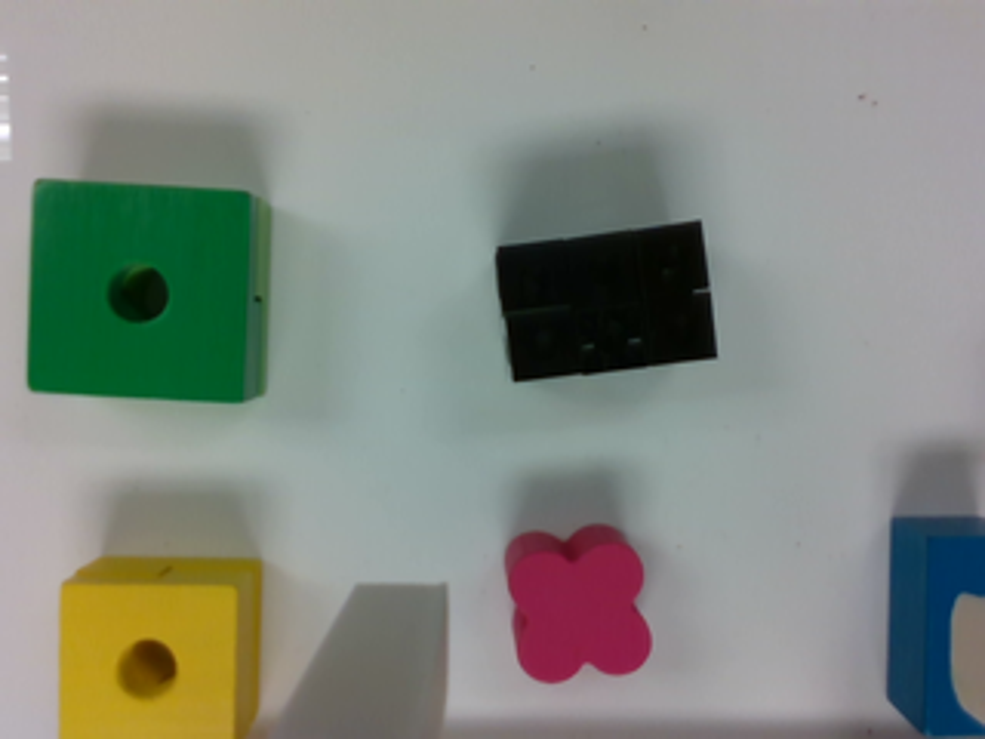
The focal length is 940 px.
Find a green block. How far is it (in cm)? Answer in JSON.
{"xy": [149, 275], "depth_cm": 28.4}
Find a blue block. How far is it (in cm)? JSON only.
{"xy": [940, 552], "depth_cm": 27.6}
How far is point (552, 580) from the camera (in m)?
0.276
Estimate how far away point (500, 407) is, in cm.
29.8
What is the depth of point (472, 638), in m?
0.301
